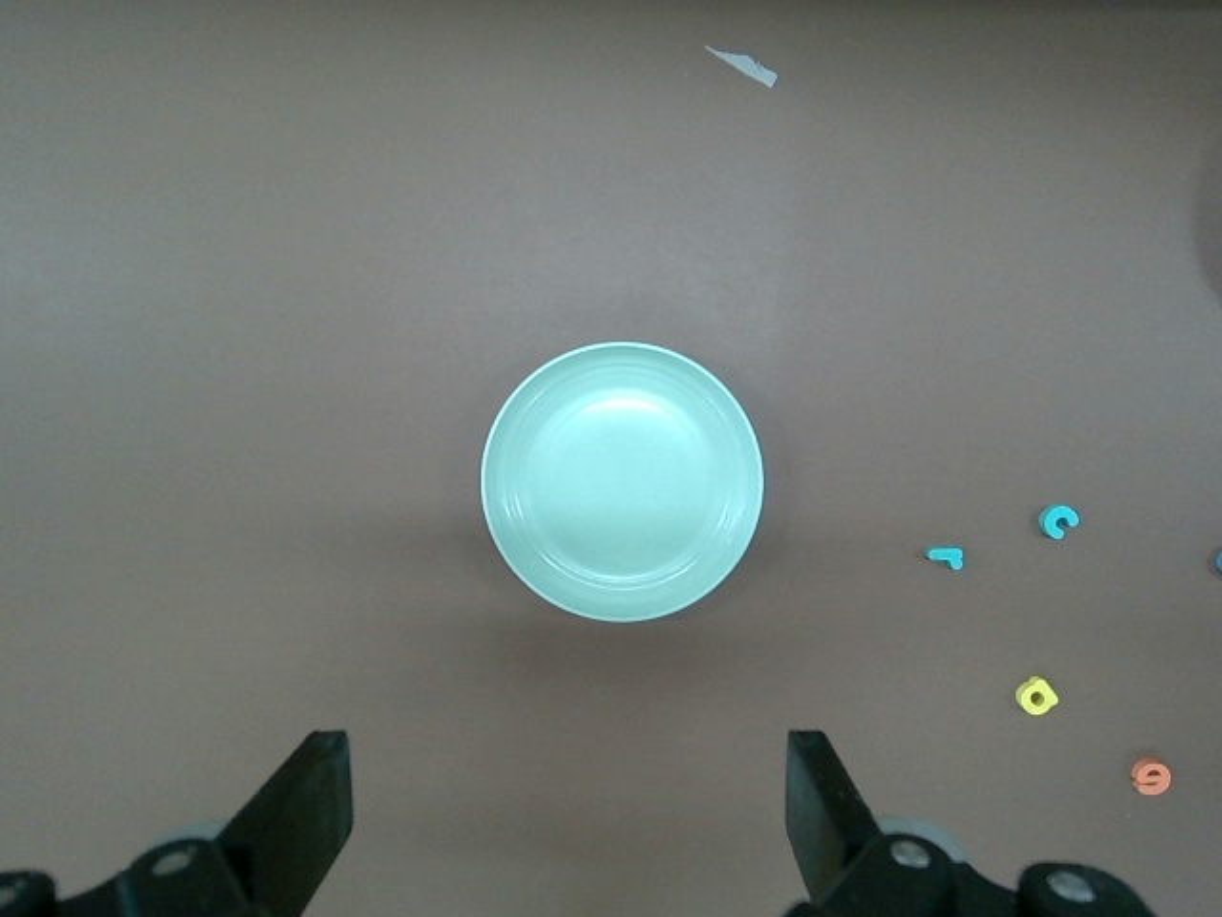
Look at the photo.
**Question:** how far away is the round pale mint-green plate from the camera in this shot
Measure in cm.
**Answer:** Approx. 54.0 centimeters.

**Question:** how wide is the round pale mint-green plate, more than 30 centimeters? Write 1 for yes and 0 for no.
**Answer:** 0

